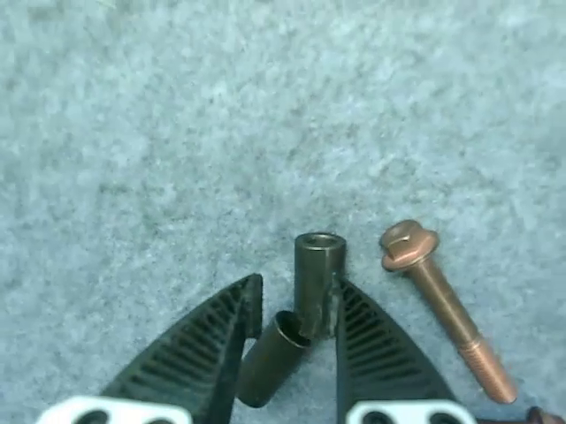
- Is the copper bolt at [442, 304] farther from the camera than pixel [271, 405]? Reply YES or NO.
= NO
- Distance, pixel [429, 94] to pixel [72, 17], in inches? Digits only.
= 5.0
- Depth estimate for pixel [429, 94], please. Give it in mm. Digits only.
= 127
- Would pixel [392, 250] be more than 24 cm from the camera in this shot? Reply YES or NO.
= NO
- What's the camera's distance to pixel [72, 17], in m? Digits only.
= 0.142
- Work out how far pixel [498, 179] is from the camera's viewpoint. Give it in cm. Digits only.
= 13.0
